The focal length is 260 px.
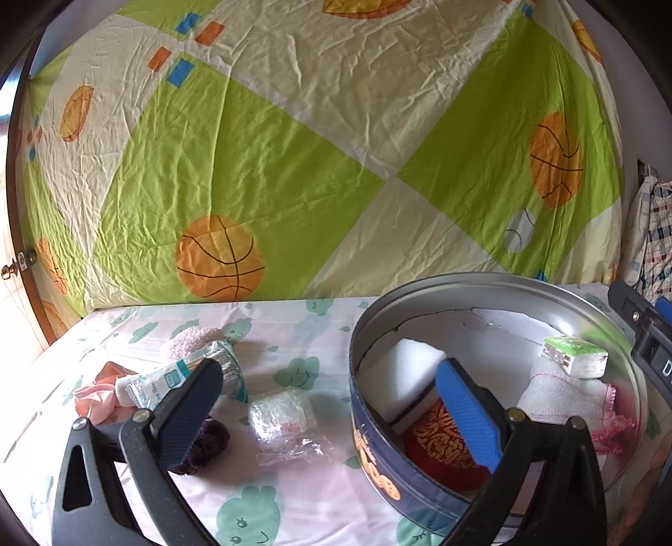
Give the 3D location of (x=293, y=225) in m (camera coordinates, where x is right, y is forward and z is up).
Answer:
(-0.045, 0.323, 0.079)

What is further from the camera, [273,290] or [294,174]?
[273,290]

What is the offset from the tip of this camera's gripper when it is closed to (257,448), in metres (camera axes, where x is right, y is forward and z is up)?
(-0.056, 0.039, -0.093)

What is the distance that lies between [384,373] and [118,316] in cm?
54.7

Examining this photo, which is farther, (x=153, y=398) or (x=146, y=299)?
(x=146, y=299)

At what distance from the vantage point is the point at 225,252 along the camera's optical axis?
0.340 meters

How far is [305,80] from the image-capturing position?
0.231 meters

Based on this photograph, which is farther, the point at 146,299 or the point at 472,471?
the point at 146,299

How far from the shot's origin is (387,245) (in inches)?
13.69

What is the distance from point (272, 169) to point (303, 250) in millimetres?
116

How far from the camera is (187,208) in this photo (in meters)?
0.307

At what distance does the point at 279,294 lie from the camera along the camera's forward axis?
15.41 inches

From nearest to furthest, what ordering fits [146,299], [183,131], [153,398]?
[153,398] < [183,131] < [146,299]

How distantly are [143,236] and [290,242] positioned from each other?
0.817 feet

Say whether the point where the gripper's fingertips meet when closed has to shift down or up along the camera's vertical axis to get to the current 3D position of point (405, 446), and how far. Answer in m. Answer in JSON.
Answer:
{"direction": "down", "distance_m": 0.065}

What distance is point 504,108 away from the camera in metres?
0.233

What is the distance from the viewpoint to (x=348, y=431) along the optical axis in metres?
0.180

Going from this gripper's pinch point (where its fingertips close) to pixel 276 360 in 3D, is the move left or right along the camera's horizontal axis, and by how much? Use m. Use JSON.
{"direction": "left", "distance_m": 0.057}

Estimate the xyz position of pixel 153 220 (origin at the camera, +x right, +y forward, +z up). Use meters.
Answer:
(-0.265, 0.316, 0.101)

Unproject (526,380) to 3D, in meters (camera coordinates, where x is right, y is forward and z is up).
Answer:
(0.192, 0.181, -0.090)

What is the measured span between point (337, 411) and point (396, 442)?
7.6cm

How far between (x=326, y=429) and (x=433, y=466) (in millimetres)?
99

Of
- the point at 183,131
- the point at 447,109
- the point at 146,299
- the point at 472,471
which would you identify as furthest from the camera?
the point at 146,299

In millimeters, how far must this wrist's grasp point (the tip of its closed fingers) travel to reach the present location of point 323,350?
157

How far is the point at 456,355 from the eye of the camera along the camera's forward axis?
23.4 cm

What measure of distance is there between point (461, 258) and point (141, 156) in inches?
19.90

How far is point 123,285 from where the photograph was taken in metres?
0.382
